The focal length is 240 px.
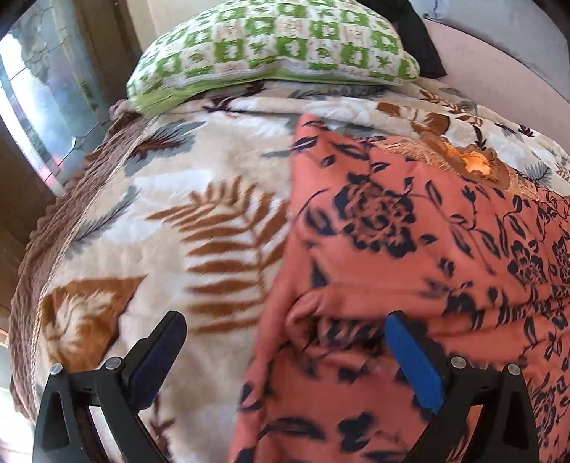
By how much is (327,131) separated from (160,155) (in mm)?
226

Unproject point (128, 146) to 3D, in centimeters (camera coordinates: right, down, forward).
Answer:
(-26.3, -14.7, 31.1)

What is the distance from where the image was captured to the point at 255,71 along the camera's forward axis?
0.978ft

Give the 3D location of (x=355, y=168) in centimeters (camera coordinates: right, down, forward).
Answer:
(5.8, -5.2, 18.2)

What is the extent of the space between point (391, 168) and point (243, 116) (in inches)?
8.34

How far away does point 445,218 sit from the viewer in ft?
0.528

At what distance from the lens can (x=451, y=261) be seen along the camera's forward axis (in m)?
0.140

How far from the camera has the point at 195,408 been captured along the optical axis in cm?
10.1

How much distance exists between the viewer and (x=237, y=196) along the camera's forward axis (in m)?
0.208

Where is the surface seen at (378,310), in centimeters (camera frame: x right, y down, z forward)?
(5.1, 4.2, 11.4)

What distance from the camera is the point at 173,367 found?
11.4cm

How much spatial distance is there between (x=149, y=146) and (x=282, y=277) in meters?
0.314

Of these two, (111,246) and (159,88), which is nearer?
(111,246)

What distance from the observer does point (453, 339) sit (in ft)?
0.360

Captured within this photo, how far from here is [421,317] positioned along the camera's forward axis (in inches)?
4.43

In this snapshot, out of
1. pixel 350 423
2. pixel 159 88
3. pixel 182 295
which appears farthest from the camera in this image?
pixel 159 88

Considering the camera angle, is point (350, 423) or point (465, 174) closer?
point (350, 423)

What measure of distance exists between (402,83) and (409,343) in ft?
1.304

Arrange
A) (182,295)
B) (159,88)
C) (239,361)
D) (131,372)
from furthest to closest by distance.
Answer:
(159,88), (182,295), (239,361), (131,372)

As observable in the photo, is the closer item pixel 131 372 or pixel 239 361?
pixel 131 372

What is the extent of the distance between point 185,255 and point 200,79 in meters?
0.282

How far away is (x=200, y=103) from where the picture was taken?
0.327m

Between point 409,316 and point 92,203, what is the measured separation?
14.21 inches
